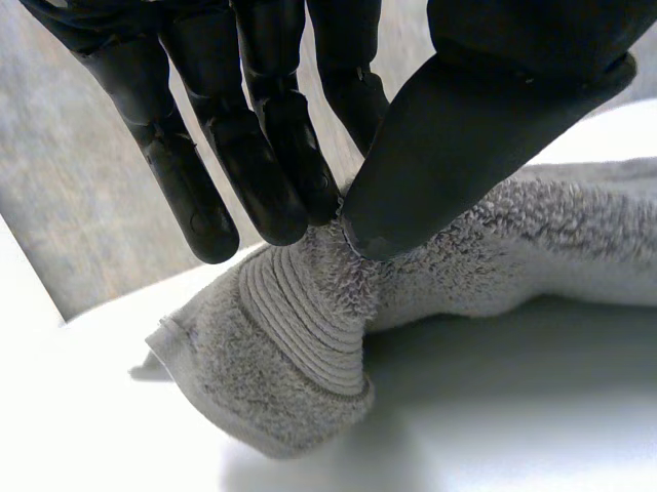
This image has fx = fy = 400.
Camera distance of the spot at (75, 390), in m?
I'd estimate 0.417 m.
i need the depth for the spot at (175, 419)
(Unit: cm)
Roughly 30.0 cm from the viewpoint.
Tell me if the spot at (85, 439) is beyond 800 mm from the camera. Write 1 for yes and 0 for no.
0
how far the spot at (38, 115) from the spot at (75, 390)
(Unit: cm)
About 45.3 cm, straight-line.
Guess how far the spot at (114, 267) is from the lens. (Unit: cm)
69.9 cm or so.
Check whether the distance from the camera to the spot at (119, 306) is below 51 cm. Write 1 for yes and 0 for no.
0
